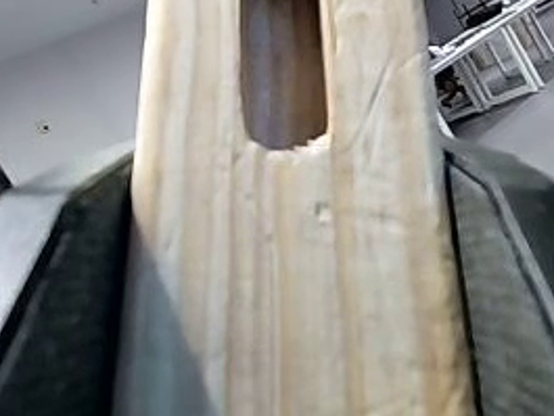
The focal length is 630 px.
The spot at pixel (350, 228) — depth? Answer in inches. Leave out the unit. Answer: 3.1
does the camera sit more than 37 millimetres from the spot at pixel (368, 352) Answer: Yes.
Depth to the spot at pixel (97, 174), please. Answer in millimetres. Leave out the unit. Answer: 79
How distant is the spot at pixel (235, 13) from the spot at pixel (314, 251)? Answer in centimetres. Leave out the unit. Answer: 3.7
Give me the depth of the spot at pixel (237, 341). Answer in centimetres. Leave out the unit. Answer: 7.5
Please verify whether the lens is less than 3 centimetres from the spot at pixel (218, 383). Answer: No.
